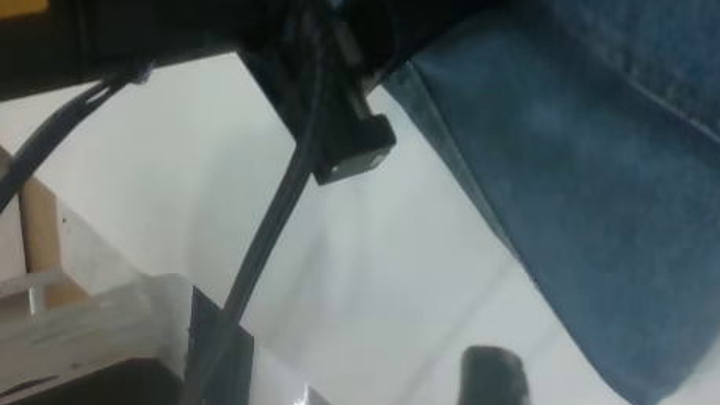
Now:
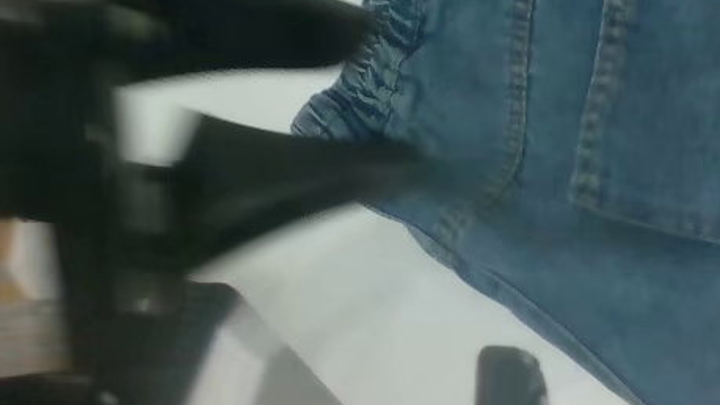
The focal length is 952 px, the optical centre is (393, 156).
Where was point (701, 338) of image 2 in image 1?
[613, 256]
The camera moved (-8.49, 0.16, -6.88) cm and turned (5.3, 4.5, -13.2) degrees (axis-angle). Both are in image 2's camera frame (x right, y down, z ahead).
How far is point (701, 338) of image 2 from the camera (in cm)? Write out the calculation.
Match in image 1: (613, 256)
Lens distortion: small
Without the rotation = (613, 256) rotated by (-5.3, -4.5, 13.2) degrees = (500, 383)
Parallax in x = 500 - 701 = -201 px
Pixels from centre = 500 - 393 = 107 px
Depth = (focal length * move right - pixels from centre * move ahead) / parallax = (952 * (-8.49) - 107 * (-6.88)) / (-201) = (-8082.48 - (-736.16)) / (-201) = -7346.32 / (-201) = 36.5 cm
